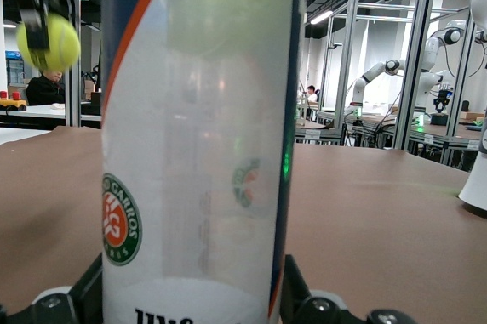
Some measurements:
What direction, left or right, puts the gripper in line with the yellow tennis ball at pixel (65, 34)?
Left, no doubt.
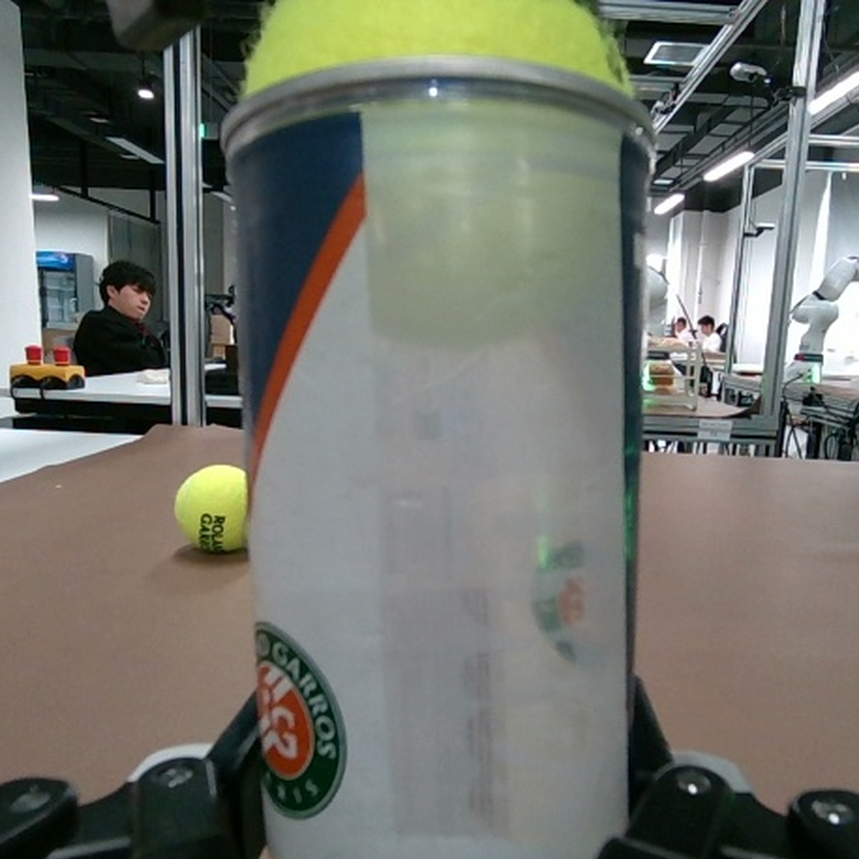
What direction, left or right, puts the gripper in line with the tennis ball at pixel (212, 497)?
Left, no doubt.
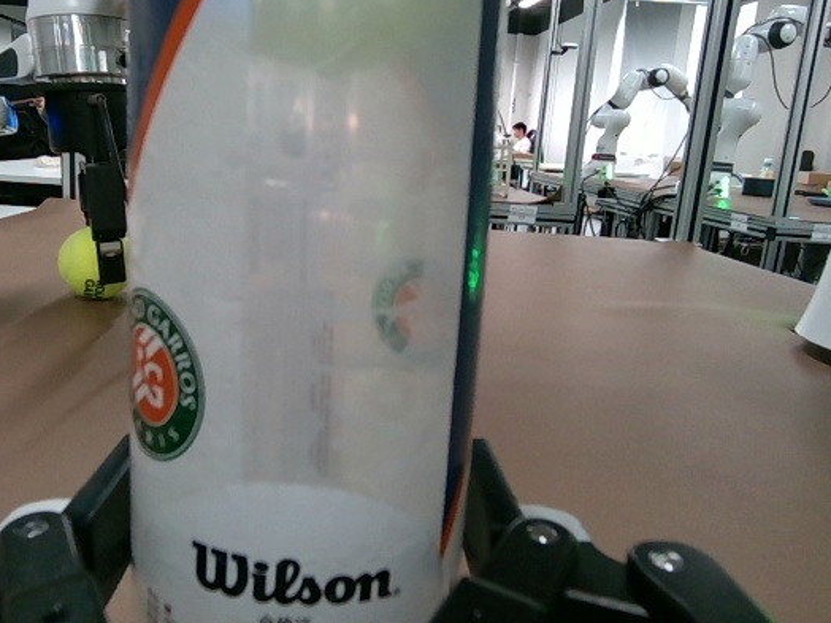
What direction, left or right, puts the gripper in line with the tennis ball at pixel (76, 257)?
Left, no doubt.
